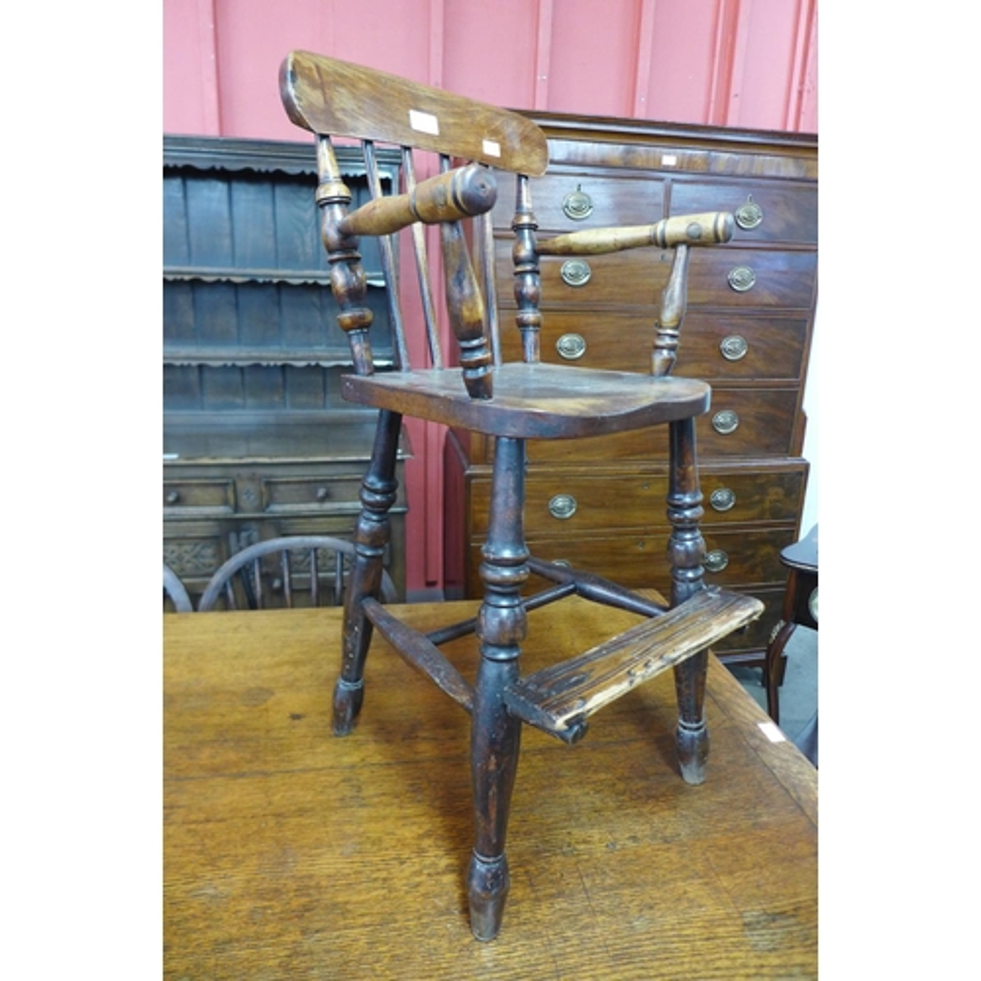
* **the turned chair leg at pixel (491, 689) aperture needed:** 44 millimeters.
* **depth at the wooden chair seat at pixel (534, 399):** 1154 millimeters.
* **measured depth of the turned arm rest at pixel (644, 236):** 1328 millimeters.
